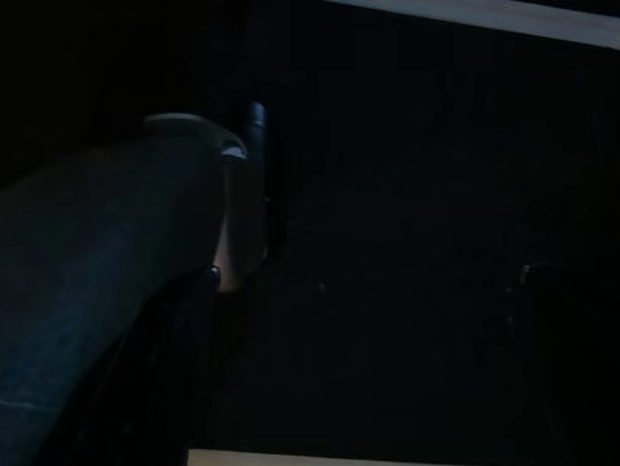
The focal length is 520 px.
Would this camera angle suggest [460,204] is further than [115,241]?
Yes

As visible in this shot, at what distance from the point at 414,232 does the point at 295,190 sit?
0.16 meters

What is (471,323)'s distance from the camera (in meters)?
0.66

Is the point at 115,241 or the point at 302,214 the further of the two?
the point at 302,214

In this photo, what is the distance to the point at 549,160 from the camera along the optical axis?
2.058 ft

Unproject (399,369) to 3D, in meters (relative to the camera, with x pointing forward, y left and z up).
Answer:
(0.666, -0.115, -0.174)

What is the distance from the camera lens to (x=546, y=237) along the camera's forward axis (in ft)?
2.11

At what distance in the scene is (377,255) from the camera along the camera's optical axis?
64.7cm

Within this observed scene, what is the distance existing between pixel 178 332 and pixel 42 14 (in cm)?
63.3

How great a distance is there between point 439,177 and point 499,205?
0.278ft

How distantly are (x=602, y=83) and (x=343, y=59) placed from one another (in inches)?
12.62

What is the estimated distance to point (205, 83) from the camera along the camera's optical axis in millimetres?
610

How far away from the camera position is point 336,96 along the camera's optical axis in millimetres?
612

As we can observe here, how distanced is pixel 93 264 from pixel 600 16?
67.5 cm

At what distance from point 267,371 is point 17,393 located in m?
0.62

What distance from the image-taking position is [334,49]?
1.973 ft

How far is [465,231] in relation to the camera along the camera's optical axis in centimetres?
64.2

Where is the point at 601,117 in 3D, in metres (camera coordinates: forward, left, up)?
(0.616, -0.360, 0.142)

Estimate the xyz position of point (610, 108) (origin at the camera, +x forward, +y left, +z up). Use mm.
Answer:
(614, -370, 153)

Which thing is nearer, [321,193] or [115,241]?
[115,241]

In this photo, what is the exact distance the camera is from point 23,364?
89mm
